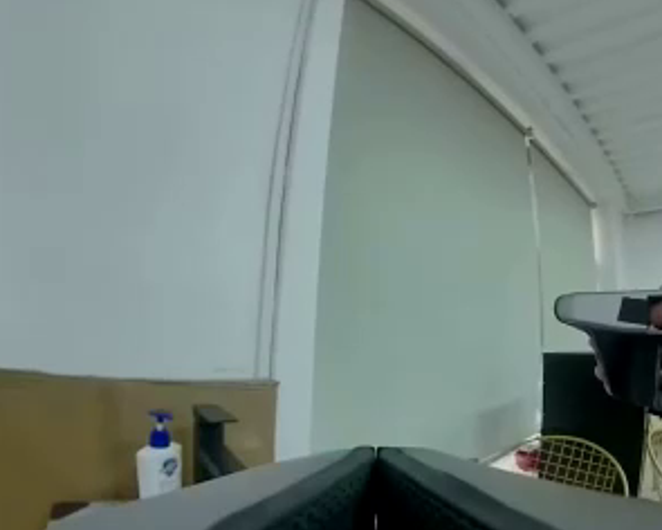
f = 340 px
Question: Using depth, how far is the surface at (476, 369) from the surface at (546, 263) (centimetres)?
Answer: 128.3 cm

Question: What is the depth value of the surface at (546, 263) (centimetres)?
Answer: 224.3 cm

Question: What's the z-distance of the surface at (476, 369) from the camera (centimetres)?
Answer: 151.0 cm

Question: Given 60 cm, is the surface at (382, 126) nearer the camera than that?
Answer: No

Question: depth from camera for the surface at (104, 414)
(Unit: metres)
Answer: 0.496 m

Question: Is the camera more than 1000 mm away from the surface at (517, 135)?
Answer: Yes

